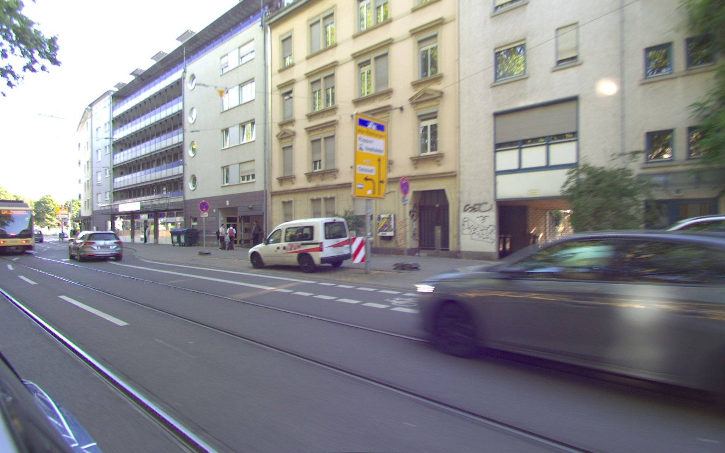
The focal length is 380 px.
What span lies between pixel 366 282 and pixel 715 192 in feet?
33.8

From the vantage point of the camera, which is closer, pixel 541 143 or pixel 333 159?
pixel 541 143

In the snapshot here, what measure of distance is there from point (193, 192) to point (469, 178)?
958 inches

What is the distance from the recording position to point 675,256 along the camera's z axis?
134 inches

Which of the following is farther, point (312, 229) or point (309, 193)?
point (309, 193)

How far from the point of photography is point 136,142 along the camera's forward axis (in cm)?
4469

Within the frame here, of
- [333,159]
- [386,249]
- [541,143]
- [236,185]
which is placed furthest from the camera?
[236,185]

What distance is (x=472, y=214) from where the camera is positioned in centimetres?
1551

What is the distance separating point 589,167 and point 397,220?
336 inches

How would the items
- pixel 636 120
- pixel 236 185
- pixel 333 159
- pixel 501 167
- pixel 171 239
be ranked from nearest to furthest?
1. pixel 636 120
2. pixel 501 167
3. pixel 333 159
4. pixel 236 185
5. pixel 171 239

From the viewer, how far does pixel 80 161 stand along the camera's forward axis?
198 ft

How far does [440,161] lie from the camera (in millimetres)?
16453

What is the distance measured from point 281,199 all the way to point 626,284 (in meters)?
21.9

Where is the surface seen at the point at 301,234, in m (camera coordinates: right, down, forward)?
(-1.86, 0.31, 12.64)

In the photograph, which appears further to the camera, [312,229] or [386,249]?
[386,249]

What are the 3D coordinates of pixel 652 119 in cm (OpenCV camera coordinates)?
(914, -319, 1166)

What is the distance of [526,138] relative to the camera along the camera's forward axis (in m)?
14.6

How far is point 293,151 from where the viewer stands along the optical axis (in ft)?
75.8

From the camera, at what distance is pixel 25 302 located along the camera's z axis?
7660 mm

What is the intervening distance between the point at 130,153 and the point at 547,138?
1659 inches

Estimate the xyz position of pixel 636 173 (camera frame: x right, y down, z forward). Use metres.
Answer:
(7.55, -1.37, 10.19)

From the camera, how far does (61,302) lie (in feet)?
24.8

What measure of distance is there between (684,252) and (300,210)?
20.4 metres
